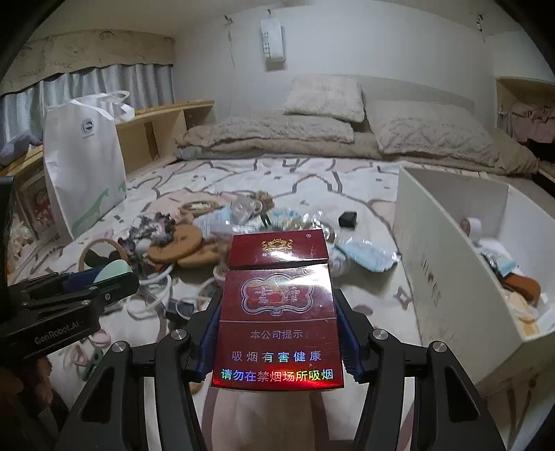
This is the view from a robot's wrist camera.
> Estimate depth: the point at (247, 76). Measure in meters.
1.016 meters.
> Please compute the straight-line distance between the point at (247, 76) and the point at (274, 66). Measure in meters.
0.176 meters.
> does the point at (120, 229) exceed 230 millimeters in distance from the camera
Yes.
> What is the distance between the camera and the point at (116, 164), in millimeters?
491 millimeters.
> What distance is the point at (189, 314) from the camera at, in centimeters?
20.8 centimeters.
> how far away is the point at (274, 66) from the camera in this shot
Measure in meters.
0.954 meters.
